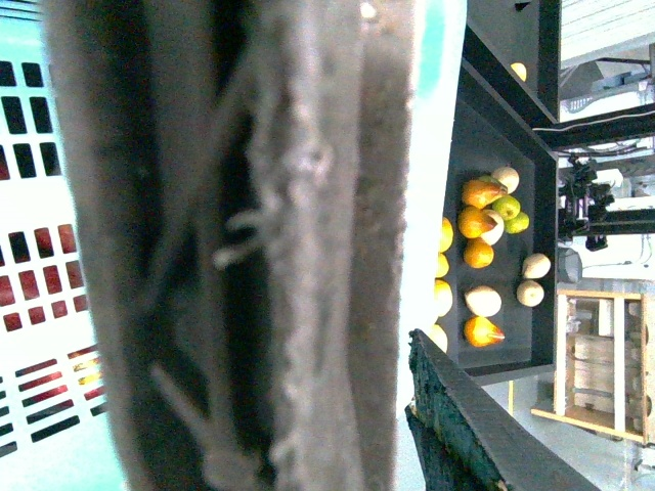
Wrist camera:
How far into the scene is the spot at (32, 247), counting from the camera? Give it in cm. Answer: Approximately 25.5 cm
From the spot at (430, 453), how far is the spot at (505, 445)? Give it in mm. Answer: Approximately 22 mm
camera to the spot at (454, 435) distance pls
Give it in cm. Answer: Approximately 7.4 cm
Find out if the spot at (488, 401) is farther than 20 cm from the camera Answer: No
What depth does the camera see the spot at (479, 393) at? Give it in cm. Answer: Approximately 7.7 cm
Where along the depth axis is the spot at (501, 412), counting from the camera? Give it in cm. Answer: Approximately 7.2 cm
